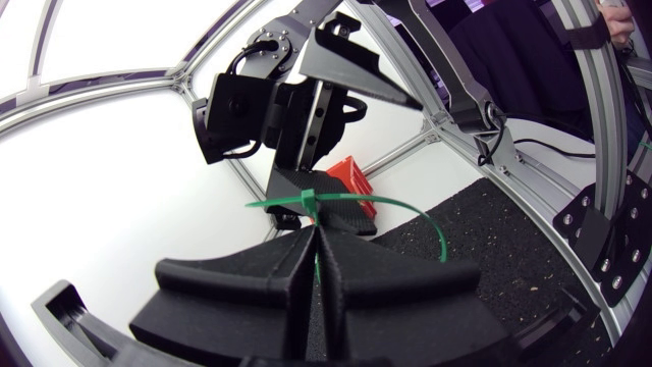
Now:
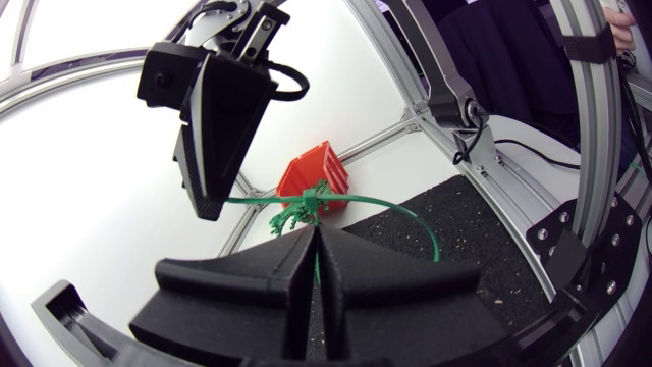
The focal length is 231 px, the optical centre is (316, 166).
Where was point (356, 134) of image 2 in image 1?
[377, 148]
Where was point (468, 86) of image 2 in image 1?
[484, 90]
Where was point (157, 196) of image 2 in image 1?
[181, 214]
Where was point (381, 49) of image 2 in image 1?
[397, 63]
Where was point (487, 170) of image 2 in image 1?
[509, 169]
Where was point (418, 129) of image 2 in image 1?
[437, 140]
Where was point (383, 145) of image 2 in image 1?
[404, 157]
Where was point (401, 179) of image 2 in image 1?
[427, 188]
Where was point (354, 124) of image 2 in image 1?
[374, 139]
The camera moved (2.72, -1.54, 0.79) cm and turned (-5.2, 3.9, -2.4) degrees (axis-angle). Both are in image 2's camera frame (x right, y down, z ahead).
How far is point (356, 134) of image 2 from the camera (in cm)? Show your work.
Match in image 1: (377, 148)
Lens distortion: small
With the camera's turn undone = (377, 148) rotated by (5.2, -3.9, 2.4) degrees = (362, 129)
Disparity in x = 362 - 356 = 6 px, too small to triangulate
Depth ~ 79.5 cm
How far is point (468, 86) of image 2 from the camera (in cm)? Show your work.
Match in image 1: (484, 90)
Lens distortion: too large to triangulate
Depth ~ 29.6 cm
